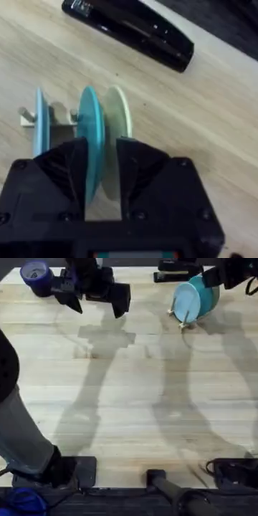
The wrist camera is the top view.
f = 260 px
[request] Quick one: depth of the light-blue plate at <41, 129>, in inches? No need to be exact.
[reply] 8 in
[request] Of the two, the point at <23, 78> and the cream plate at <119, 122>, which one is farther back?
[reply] The point at <23, 78>
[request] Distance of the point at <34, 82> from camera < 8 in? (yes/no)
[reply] No
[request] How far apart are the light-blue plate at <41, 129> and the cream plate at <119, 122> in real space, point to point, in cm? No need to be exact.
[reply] 7 cm
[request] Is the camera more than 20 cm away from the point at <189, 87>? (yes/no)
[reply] Yes
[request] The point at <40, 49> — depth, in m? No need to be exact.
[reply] 0.33 m
